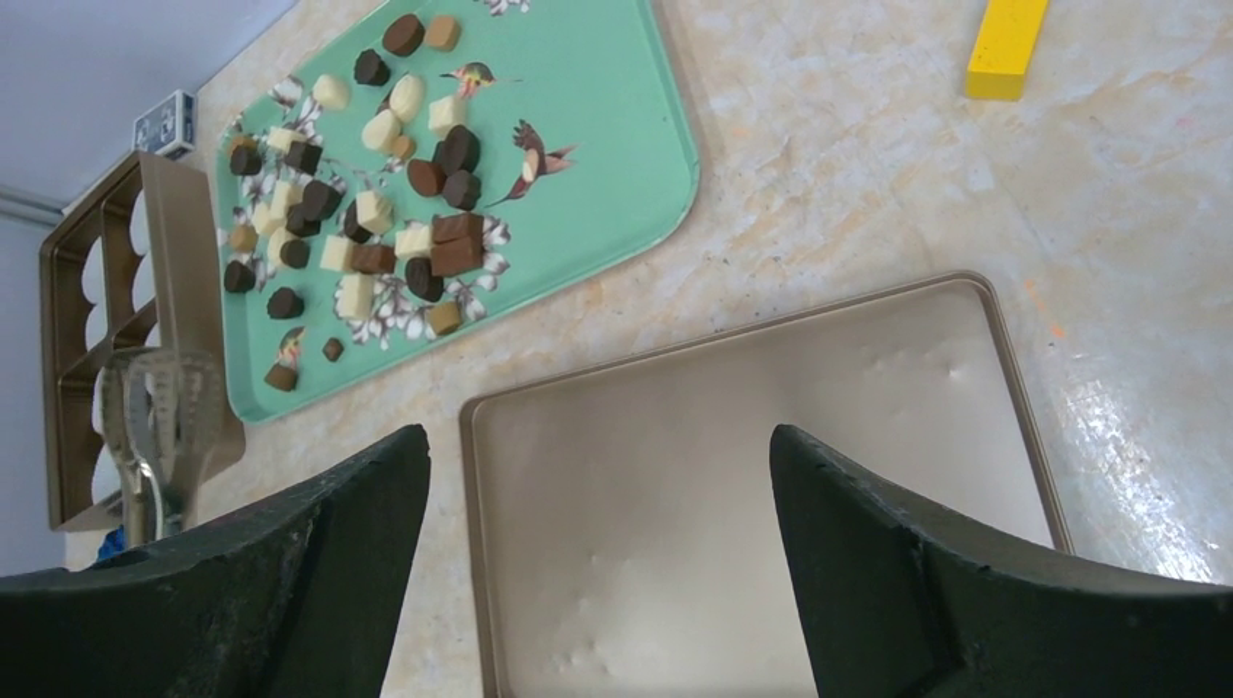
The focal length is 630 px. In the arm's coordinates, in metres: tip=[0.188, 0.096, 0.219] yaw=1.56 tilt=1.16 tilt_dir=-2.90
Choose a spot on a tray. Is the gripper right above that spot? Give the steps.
Tray: at (572, 54)
Spot straight below the gripper: (801, 472)
Offset right in the picture ≈ -0.135 m
Offset up in the picture ≈ 0.288 m
Picture right, in the arm's axes = (cos(yaw), sin(yaw)) = (cos(1.56), sin(1.56)) = (0.011, 1.000)
Picture up, in the arm's axes = (-sin(yaw), cos(yaw)) = (-1.000, 0.011)
Move = offset right * picture right + offset up * picture up = -0.135 * (0.011, 1.000) + 0.288 * (-1.000, 0.011) = (-0.289, -0.132) m
Target = tip + move = (0.188, 0.096) + (-0.289, -0.132) = (-0.101, -0.036) m
Length of the move = sqrt((-0.289)^2 + (-0.132)^2) = 0.318 m
Lined up (within 0.02 m)? 0.318 >= 0.02, so no
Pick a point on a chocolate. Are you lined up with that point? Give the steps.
Chocolate: at (425, 284)
Spot straight below the gripper: (801, 472)
Offset right in the picture ≈ -0.250 m
Offset up in the picture ≈ 0.134 m
Picture right, in the arm's axes = (cos(yaw), sin(yaw)) = (cos(1.56), sin(1.56)) = (0.011, 1.000)
Picture up, in the arm's axes = (-sin(yaw), cos(yaw)) = (-1.000, 0.011)
Move = offset right * picture right + offset up * picture up = -0.250 * (0.011, 1.000) + 0.134 * (-1.000, 0.011) = (-0.137, -0.249) m
Target = tip + move = (0.188, 0.096) + (-0.137, -0.249) = (0.051, -0.153) m
Length of the move = sqrt((-0.137)^2 + (-0.249)^2) = 0.284 m
Lined up (within 0.02 m)? 0.284 >= 0.02, so no
